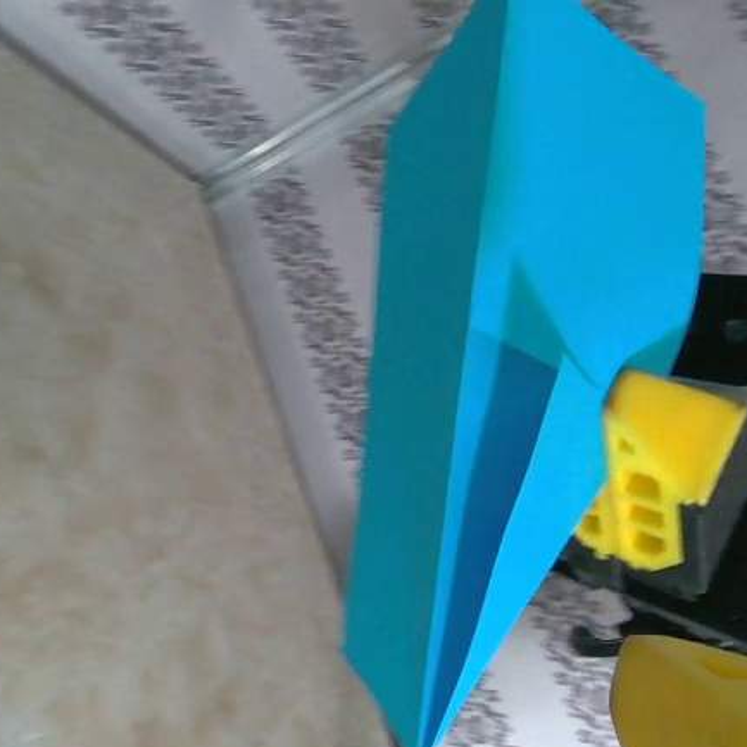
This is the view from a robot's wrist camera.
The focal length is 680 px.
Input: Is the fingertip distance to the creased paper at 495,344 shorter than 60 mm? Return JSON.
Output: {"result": false}
